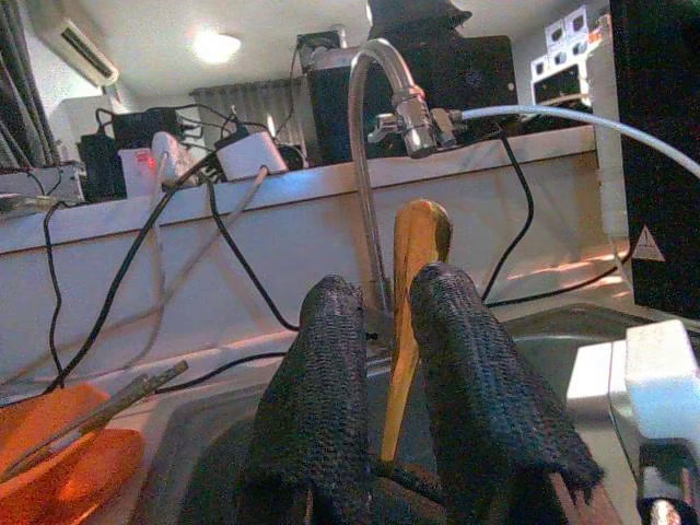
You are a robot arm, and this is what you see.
Comparing pixel column 184, row 464 with pixel column 258, row 438, the object at greater depth is pixel column 184, row 464.
Comparing pixel column 494, row 234 with pixel column 42, row 488, the object at greater depth is pixel column 494, row 234.
The distance from pixel column 21, row 217 to pixel column 494, row 234 is 22.4 in.
The picture puts pixel column 21, row 217 at a depth of 18.1 in.
The camera sees pixel column 176, row 229 at a depth of 19.9 in.
